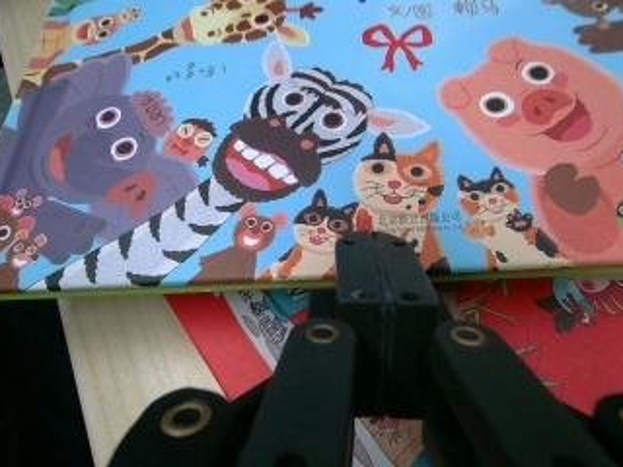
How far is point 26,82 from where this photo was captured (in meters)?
0.180

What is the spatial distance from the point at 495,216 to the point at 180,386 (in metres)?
0.106

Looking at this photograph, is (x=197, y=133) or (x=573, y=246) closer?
(x=573, y=246)

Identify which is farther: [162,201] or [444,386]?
[162,201]

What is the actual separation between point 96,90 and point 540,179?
164mm

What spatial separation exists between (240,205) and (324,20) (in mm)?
92

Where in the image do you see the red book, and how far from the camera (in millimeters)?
(616, 341), 121 millimeters

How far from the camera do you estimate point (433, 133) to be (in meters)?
0.126

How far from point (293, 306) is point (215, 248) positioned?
0.099 ft

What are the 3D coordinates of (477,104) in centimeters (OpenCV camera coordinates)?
(5.2, -4.1, 13.0)

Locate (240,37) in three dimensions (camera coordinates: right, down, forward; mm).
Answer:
(-28, -79, 170)

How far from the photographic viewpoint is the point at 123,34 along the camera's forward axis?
18.3 centimetres

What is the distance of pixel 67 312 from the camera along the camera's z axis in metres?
0.154

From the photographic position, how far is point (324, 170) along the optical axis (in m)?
0.125

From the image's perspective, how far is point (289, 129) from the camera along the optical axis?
139 mm

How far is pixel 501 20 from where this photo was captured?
0.500 feet

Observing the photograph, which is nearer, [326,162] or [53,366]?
[326,162]

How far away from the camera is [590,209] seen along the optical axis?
0.333ft
